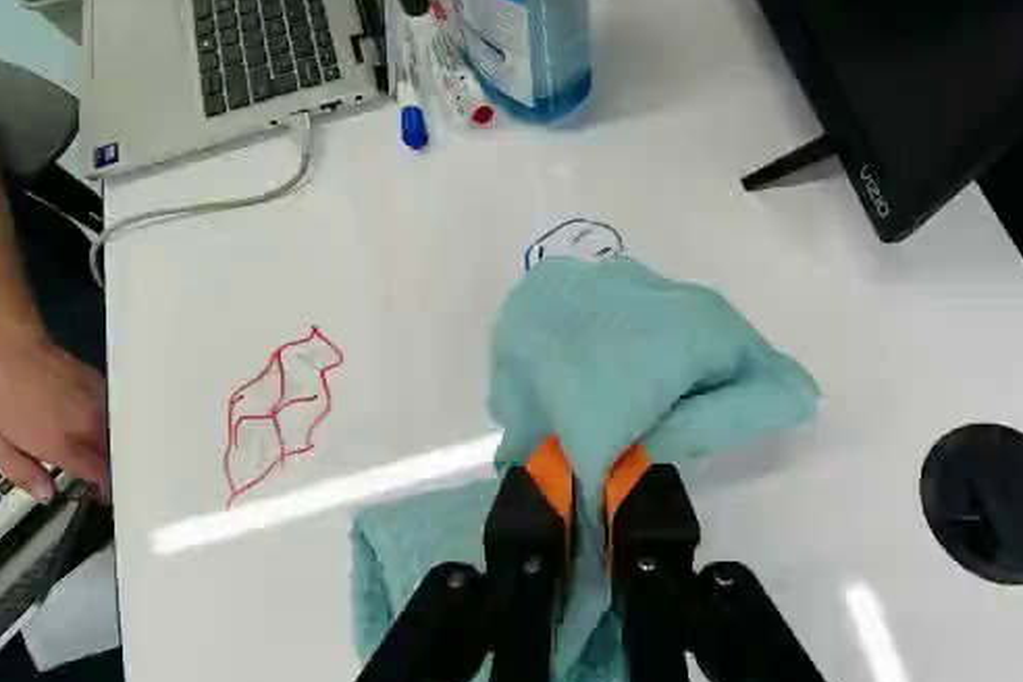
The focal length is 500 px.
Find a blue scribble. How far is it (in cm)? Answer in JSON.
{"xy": [576, 240], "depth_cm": 33.9}
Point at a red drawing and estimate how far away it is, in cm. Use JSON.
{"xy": [283, 412], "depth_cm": 31.1}
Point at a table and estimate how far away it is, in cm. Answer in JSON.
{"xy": [834, 493], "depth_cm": 28.8}
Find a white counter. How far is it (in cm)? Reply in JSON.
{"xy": [772, 273], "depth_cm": 32.9}
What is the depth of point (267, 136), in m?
0.368
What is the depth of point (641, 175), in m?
0.353
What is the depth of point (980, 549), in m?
0.277
